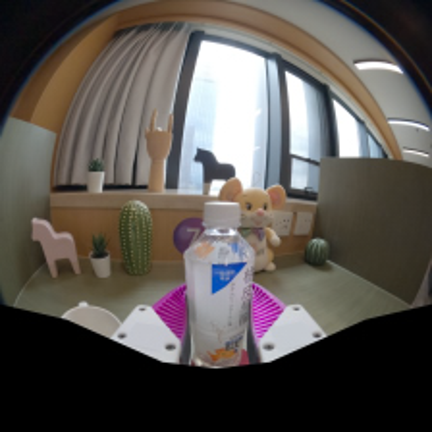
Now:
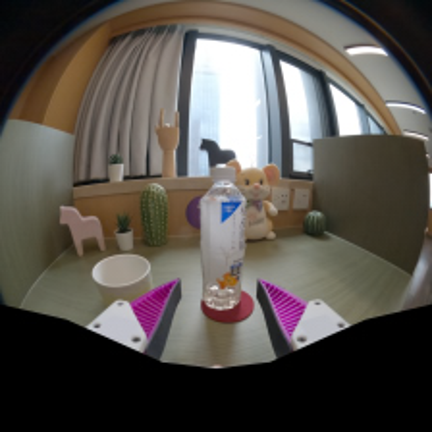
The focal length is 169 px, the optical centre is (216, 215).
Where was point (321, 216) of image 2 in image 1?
[325, 245]
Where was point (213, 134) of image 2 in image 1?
[207, 142]
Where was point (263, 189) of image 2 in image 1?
[267, 216]
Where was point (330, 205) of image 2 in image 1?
[334, 232]
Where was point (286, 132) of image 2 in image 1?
[286, 146]
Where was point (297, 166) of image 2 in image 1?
[295, 183]
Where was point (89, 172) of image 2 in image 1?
[71, 176]
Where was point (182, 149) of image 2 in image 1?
[174, 159]
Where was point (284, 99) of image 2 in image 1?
[286, 111]
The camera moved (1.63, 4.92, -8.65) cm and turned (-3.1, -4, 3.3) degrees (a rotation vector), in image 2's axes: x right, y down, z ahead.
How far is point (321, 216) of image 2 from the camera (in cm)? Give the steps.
Match in image 1: (325, 245)
Lens distortion: too large to triangulate
Depth by eye ~ 55.1 cm
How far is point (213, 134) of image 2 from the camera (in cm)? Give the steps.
Match in image 1: (207, 142)
Lens distortion: too large to triangulate
Depth by eye ~ 109.0 cm
